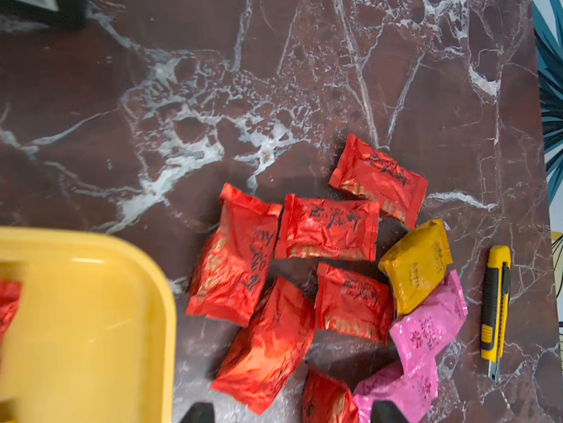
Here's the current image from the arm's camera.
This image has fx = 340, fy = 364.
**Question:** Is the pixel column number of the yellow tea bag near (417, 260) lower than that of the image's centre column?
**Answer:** No.

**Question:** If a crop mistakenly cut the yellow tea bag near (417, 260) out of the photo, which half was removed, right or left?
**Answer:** Right.

